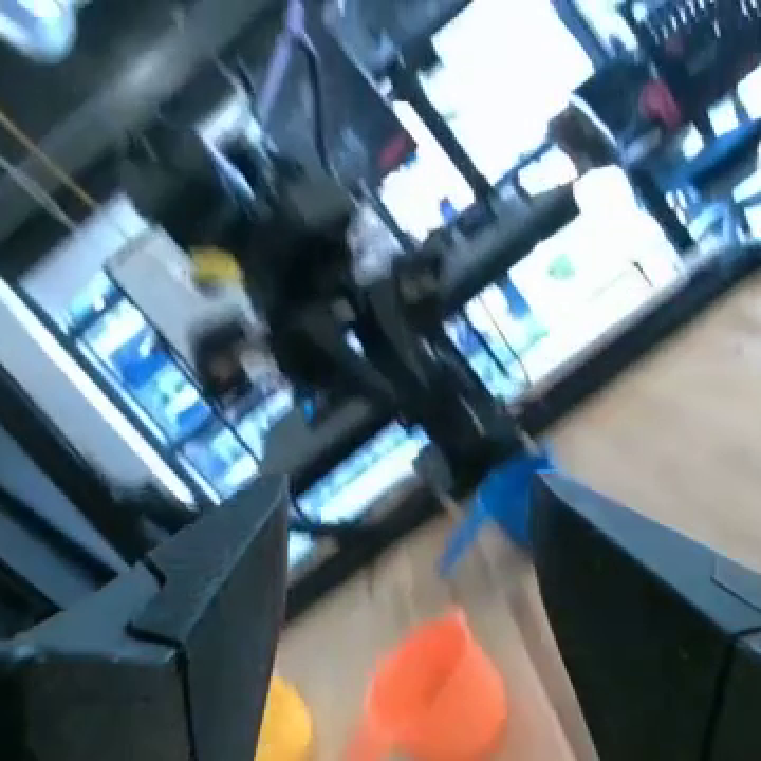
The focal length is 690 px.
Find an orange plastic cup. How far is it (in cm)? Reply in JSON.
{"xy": [434, 719], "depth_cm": 40.7}
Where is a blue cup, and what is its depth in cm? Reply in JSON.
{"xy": [504, 487], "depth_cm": 62.0}
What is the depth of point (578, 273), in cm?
333.8
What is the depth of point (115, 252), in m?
3.274
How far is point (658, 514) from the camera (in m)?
0.503
